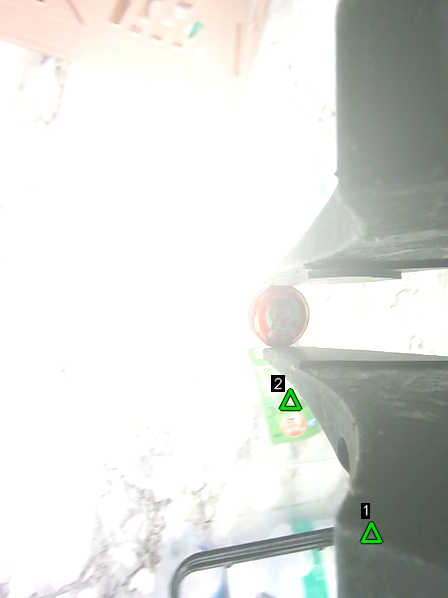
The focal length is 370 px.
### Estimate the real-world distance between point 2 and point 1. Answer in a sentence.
It comes to 19.9 cm.

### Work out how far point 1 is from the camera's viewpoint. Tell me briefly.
Somewhere near 3.2 cm.

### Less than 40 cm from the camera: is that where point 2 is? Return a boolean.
true

